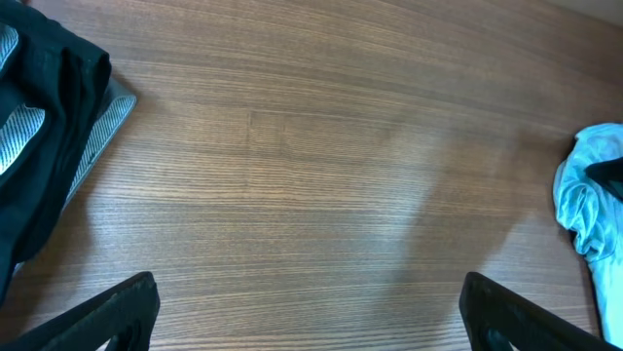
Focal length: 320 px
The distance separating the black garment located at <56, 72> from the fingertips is 9 inches.
